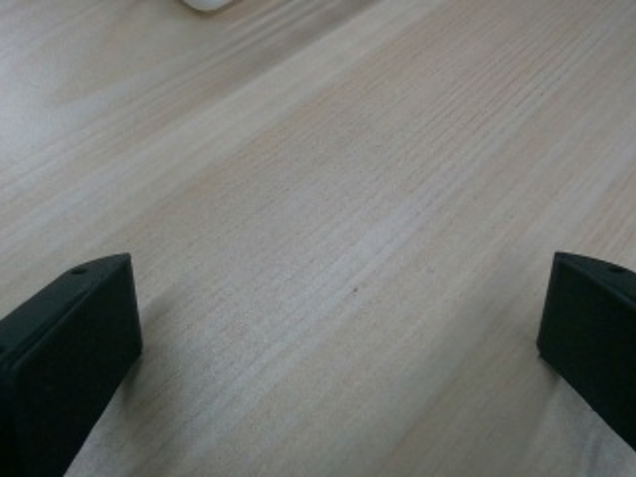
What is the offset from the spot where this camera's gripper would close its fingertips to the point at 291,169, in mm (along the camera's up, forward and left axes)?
(27, 9, 14)

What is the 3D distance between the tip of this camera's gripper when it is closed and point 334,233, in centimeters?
0.9

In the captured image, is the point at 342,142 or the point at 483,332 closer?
the point at 483,332

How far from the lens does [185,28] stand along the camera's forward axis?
0.482ft

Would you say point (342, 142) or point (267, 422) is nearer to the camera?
point (267, 422)

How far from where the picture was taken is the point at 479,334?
0.342 ft

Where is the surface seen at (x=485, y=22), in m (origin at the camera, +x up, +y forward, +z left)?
(0.076, 0.153, -0.059)

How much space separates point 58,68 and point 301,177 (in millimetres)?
90

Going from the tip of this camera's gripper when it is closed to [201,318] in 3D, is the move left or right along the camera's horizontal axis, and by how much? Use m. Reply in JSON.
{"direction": "left", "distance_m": 0.034}

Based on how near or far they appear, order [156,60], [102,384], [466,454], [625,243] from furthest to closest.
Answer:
1. [156,60]
2. [625,243]
3. [466,454]
4. [102,384]

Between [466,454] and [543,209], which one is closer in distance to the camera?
[466,454]

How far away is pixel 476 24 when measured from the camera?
0.15m

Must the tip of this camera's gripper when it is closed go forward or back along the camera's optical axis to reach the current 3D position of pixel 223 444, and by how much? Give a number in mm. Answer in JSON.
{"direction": "back", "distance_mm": 23}

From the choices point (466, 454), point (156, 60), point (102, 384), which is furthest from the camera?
point (156, 60)

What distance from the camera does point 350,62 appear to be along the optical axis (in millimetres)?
142

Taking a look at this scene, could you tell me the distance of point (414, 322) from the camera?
10.5 cm

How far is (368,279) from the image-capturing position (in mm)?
109

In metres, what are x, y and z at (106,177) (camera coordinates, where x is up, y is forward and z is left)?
(0.017, 0.119, 0.060)

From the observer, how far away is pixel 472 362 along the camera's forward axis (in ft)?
0.33

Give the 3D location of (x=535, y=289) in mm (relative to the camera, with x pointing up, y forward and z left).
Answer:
(-13, 110, -55)

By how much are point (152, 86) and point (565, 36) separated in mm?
141

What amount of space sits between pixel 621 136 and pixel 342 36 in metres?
0.09

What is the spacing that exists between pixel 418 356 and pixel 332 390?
2.2 cm

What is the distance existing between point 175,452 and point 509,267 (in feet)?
0.30

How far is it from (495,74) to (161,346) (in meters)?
0.13

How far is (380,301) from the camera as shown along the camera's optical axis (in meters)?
0.11

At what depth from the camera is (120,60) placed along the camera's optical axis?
0.14 meters
